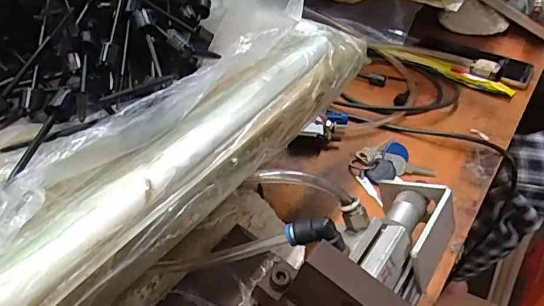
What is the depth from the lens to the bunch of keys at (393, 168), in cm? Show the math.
Edges: (349, 162), (435, 174)
True size across the view ≈ 9.0 cm
Size in pixels = √((435 - 349)² + (174 - 162)²) = 87 px
Focal length ≈ 470 px
Depth = focal length · true size / size in pixels = 470 · 9.0 / 87 = 48.6 cm
